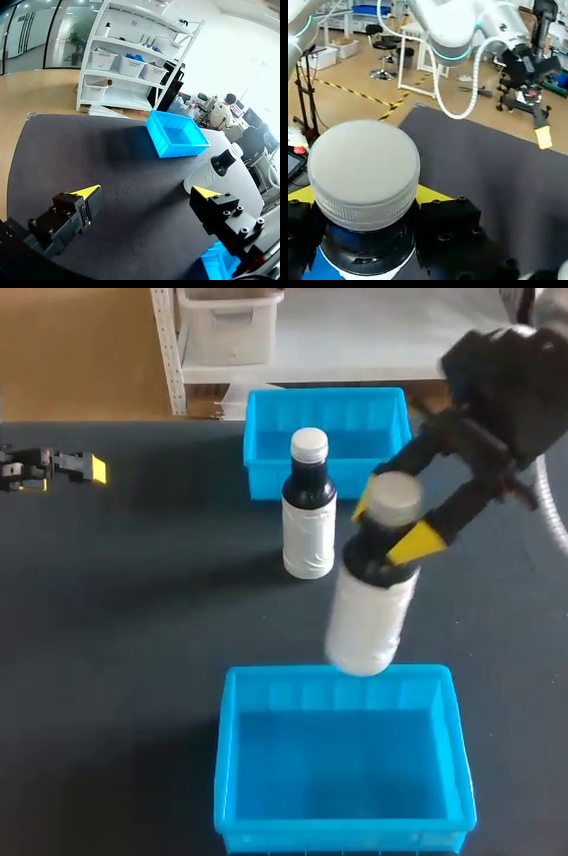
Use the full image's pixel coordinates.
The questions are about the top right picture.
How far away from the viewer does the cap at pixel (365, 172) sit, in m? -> 0.073 meters.
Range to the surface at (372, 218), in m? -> 0.072 meters.
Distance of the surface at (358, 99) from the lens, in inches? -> 79.7 inches.
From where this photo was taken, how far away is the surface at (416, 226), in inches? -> 3.6 inches.
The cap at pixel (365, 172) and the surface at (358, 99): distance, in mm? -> 2112 millimeters.
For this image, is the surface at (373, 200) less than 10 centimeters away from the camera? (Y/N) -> Y.
